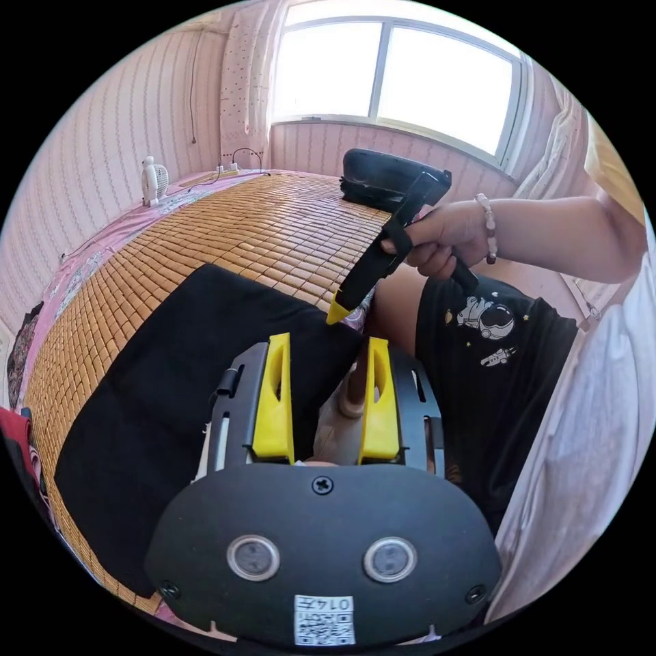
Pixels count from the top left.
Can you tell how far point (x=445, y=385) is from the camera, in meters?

The camera is 0.201 meters from point (x=445, y=385).

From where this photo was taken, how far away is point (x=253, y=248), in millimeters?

It's about 370 millimeters away.

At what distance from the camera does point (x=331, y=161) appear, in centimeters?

I'd say 116.8 centimeters.

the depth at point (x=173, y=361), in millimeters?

That's 199 millimeters.

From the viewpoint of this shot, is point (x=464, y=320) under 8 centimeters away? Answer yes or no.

no

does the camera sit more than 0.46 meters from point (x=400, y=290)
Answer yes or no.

no

